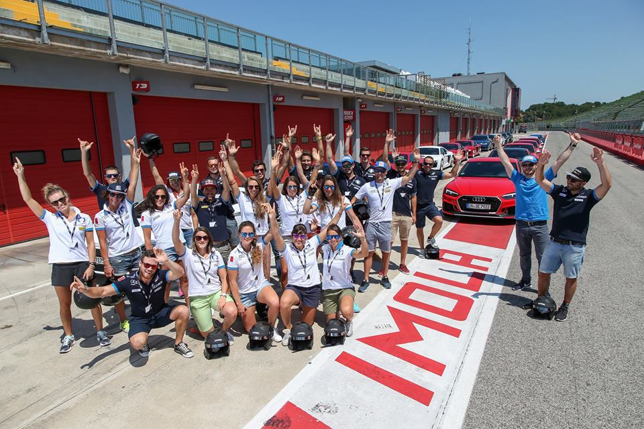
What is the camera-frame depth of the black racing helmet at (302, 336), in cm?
422.7
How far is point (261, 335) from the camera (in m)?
4.250
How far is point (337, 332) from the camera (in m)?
4.289
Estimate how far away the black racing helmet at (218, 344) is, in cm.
408.6
